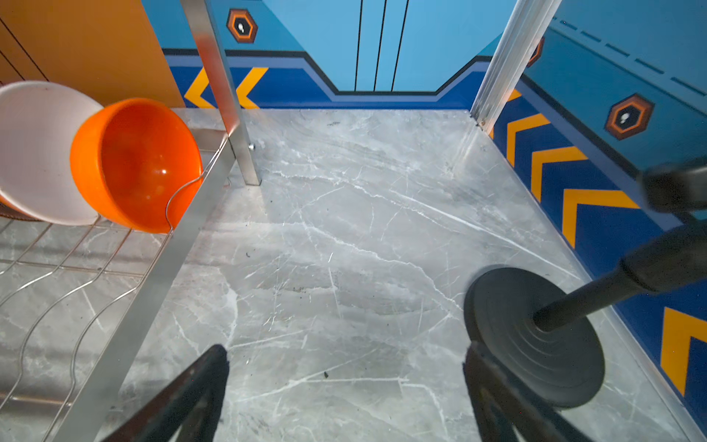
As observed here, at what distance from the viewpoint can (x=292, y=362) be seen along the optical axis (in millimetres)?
214

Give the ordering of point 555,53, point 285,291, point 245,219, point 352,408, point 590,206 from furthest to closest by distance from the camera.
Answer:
point 555,53
point 590,206
point 245,219
point 285,291
point 352,408

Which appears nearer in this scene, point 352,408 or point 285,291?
point 352,408

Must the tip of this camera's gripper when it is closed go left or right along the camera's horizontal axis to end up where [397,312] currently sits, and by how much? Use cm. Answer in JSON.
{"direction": "right", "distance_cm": 5.0}

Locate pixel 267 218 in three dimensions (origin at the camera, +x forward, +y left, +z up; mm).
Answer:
(305, 97, -3)

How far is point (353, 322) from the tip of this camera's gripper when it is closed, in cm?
14.8

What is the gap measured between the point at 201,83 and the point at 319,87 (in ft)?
0.694

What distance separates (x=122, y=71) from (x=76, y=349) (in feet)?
1.393

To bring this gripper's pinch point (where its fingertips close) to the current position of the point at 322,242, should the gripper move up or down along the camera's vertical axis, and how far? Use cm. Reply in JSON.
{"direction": "up", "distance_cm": 2.2}

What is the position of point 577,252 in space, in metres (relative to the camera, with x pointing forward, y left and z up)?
(0.353, -0.331, -0.049)

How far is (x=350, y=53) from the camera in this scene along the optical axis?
0.434 m

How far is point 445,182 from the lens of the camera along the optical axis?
362mm

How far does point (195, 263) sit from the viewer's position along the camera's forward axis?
0.264 meters

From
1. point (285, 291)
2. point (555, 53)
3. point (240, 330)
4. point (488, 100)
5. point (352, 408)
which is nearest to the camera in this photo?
point (352, 408)

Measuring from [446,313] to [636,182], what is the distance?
265 mm

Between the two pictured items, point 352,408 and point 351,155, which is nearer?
point 352,408

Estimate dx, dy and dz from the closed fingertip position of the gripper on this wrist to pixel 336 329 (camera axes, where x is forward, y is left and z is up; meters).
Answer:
(0.137, 0.010, -0.048)

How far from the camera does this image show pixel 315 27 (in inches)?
15.85

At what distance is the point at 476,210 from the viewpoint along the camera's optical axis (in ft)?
1.088

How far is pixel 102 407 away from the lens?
6.02 inches

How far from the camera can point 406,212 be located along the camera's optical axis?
32.3 centimetres

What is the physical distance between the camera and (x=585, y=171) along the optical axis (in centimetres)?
33.7

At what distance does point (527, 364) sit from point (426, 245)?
133mm

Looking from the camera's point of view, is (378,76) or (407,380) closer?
(407,380)

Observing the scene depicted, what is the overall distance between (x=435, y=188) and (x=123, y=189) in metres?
0.363

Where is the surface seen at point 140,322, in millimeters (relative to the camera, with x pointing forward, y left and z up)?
(179, 148, -72)

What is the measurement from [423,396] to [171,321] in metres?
0.232
